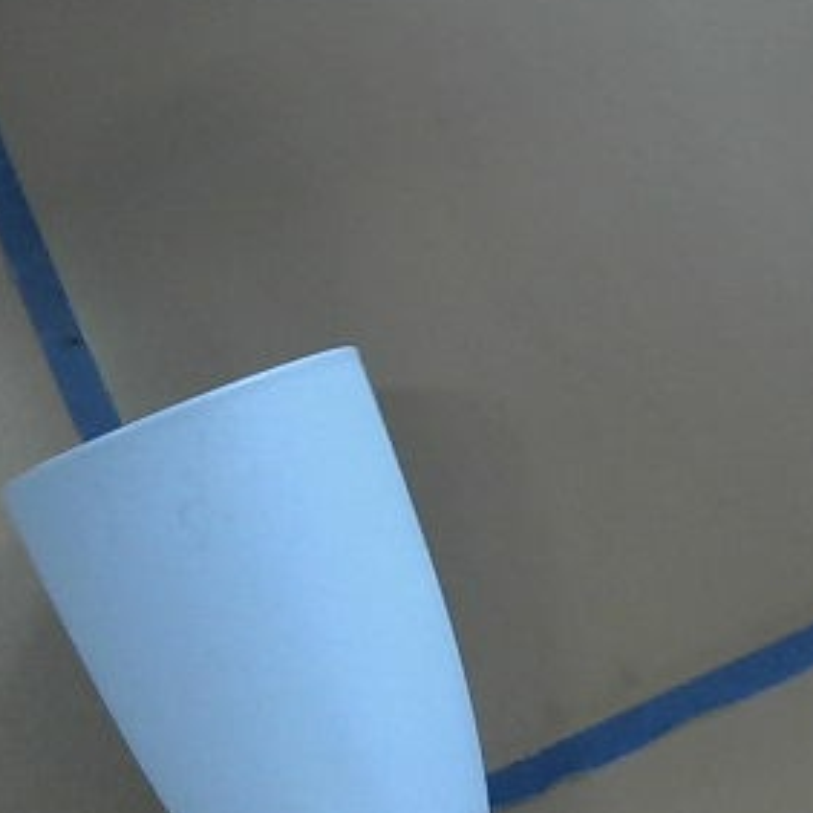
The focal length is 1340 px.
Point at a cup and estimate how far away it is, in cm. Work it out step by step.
Position in the image: (229, 552)
Opposite edges: (119, 725), (440, 597)
Size in pixels = √((440 − 119)² + (725 − 597)²) = 346 px
Physical size ≈ 6.7 cm
Depth = focal length × physical size / size in pixels = 1340 × 6.7 / 346 = 25.9 cm
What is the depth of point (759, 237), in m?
0.34
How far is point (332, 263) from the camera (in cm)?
33.1
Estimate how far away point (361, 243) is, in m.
0.33
